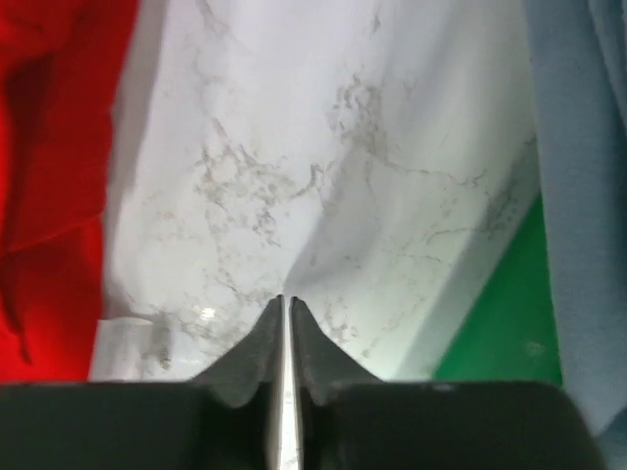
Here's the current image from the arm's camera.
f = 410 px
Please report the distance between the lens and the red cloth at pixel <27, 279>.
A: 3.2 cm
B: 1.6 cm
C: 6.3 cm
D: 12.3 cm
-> D
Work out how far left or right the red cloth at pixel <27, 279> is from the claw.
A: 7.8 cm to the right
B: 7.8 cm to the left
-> B
